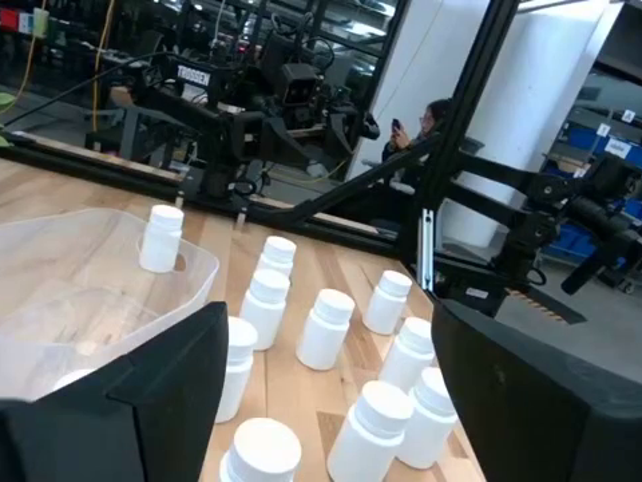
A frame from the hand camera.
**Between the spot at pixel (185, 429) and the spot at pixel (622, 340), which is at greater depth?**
spot at pixel (622, 340)

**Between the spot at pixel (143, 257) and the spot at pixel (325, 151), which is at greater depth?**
spot at pixel (325, 151)

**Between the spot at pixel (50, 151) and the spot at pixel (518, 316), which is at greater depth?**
spot at pixel (518, 316)

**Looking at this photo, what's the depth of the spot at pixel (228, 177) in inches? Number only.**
28.7

